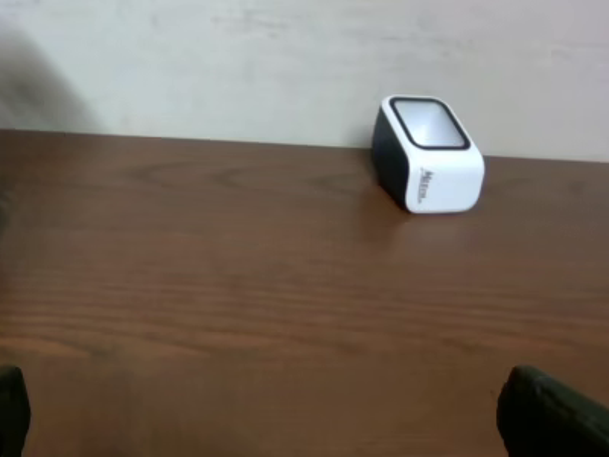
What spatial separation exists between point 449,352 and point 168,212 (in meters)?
0.27

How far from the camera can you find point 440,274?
0.44m

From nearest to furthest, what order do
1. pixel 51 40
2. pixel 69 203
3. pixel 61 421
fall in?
pixel 61 421 < pixel 69 203 < pixel 51 40

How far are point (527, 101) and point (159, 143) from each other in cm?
47.6

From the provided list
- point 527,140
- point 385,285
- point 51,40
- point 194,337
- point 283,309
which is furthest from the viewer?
point 527,140

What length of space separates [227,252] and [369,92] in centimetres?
30.9

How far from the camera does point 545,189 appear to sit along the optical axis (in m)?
0.62

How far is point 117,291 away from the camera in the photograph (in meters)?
0.36

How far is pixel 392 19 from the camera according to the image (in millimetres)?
575

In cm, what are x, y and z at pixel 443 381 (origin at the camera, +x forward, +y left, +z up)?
(33.4, -9.0, -10.0)

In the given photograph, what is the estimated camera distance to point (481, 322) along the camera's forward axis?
0.39 meters

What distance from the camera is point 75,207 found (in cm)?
44.1

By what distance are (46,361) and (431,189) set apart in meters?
0.38

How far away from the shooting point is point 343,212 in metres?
0.50

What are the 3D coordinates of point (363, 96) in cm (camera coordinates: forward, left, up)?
(61.9, -7.1, 16.4)

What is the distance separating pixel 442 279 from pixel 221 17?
364mm

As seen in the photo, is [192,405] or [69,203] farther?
[69,203]

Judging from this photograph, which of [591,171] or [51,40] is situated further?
[591,171]

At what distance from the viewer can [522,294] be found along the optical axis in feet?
1.42

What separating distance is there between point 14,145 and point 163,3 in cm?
23.0

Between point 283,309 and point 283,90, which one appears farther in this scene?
point 283,90

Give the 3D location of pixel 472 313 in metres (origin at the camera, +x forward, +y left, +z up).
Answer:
(0.399, -0.130, -0.066)

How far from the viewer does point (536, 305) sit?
0.42 m
